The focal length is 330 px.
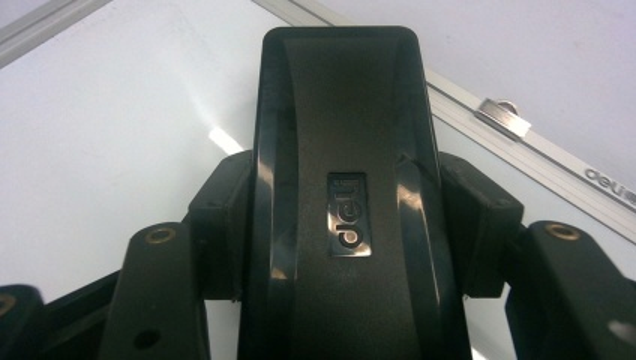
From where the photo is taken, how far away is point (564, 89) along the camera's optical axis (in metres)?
0.139

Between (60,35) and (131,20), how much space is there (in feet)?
0.091

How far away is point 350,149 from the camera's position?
0.085 m

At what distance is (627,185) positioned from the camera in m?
0.117

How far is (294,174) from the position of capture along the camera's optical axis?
83mm

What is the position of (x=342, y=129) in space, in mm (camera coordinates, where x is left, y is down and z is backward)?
(-7, -14, -88)

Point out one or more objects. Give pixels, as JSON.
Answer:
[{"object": "small metal hanger", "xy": [501, 114]}]

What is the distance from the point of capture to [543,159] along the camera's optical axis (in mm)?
121

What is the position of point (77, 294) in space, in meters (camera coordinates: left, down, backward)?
(0.047, 0.022, -0.063)

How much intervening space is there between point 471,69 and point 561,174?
5.5 cm

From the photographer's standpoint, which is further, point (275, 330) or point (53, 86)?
point (53, 86)

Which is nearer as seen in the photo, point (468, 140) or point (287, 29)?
point (287, 29)

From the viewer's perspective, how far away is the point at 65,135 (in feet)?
0.384

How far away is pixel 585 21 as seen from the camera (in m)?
0.157

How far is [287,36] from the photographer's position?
0.100 m

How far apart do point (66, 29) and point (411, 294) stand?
0.545ft

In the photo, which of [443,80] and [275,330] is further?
[443,80]
